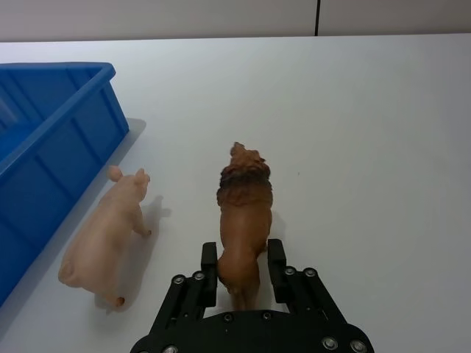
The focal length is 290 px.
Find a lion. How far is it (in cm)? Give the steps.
Location: (244, 194)
Edge pixels: (220, 226), (270, 226)
Size in the image = 270 - 220 = 50 px
True size ≈ 2.9 cm
Distance from the camera = focal length × true size / size in the image = 290 × 2.9 / 50 = 16.8 cm
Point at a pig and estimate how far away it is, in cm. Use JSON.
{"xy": [104, 238], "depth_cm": 17.0}
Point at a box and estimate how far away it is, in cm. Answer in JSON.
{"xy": [67, 140], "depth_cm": 23.6}
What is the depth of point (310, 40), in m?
0.43
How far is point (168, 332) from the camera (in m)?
0.10
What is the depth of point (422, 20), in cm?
39.4
